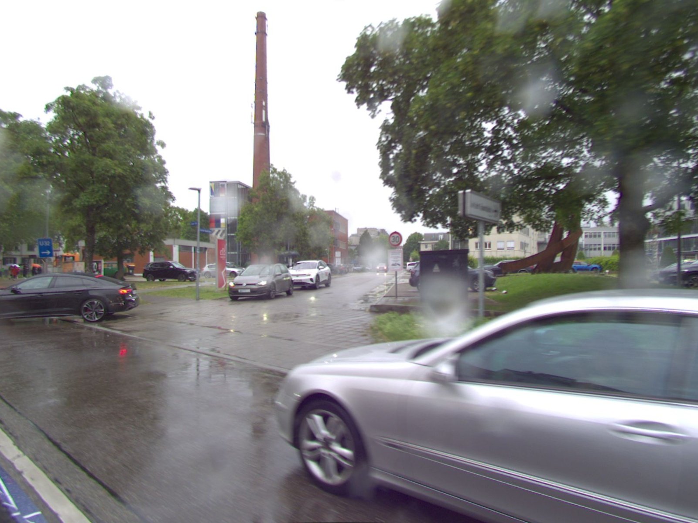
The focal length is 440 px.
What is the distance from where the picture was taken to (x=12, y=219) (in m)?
38.1

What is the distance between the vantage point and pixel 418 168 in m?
9.26

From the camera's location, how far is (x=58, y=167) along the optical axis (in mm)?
15602

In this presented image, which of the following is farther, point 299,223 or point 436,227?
point 299,223

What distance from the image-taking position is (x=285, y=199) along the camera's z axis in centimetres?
3305

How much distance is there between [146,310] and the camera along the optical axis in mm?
15507

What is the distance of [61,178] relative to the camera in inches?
613

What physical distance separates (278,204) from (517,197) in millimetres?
21726

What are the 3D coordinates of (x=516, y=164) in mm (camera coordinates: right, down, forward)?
(5064, -2870, 13228)

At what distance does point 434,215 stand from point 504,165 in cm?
257

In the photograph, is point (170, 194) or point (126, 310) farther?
point (170, 194)

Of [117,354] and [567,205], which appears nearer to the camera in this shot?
[567,205]

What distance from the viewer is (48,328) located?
11503 millimetres

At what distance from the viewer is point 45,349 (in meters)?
8.27

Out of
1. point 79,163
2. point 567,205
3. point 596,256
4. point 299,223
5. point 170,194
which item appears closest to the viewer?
point 567,205

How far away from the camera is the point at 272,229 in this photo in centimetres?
3325

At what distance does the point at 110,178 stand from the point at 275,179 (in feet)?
64.7

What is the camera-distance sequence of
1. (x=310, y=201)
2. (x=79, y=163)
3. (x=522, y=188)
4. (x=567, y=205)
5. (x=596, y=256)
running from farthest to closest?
1. (x=596, y=256)
2. (x=310, y=201)
3. (x=79, y=163)
4. (x=522, y=188)
5. (x=567, y=205)

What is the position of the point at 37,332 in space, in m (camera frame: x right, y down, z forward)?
(-7.79, 1.73, 10.77)

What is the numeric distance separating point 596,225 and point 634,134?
12346 millimetres

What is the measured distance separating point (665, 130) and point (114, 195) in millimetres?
17656

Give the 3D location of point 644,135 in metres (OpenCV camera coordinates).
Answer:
(3.96, -1.65, 5.90)

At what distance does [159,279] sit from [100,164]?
20384 mm
